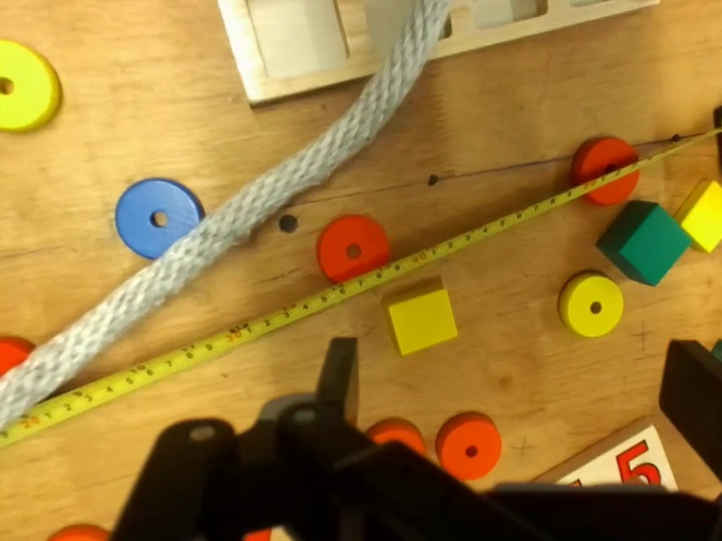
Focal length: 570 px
To move the view from the orange-red disc at <353, 244> over to the blue disc at <159, 209>, should the frame pan right or left?
[A] right [B] left

[B] left

If the orange-red disc at <353, 244> is tapped gently on its left side as the camera sees it, so it shifts a bit, are the blue disc at <159, 209> and the orange-red disc at <353, 244> closer together or further apart afterwards?
[A] closer together [B] further apart

[B] further apart

